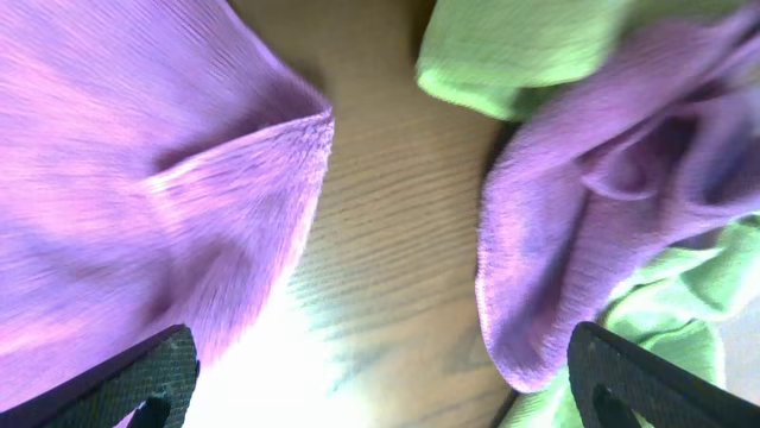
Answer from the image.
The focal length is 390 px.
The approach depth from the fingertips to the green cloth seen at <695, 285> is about 13 centimetres.
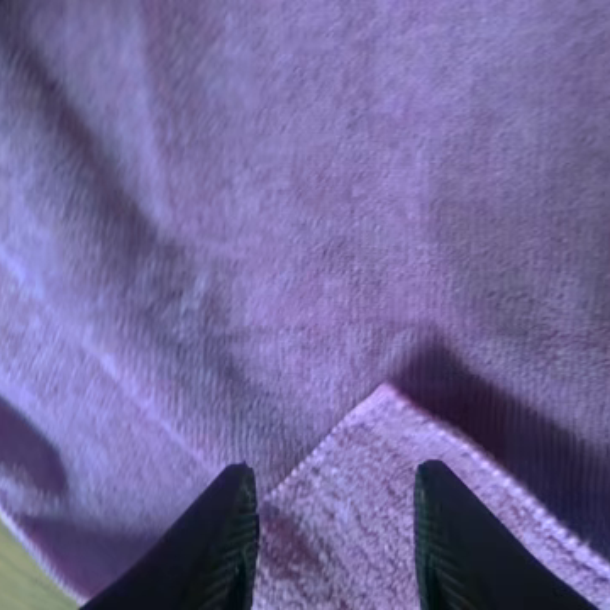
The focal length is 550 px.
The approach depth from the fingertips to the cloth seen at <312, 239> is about 7 centimetres.
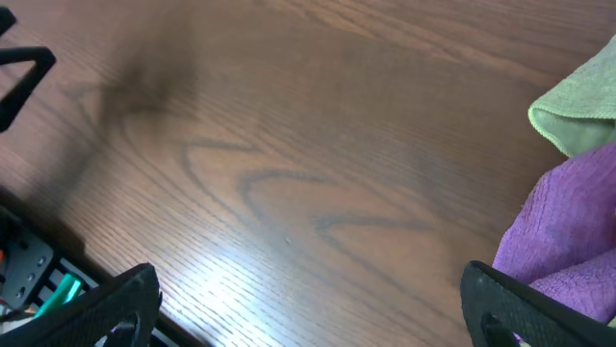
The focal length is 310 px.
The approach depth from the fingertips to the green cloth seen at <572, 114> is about 19 centimetres.
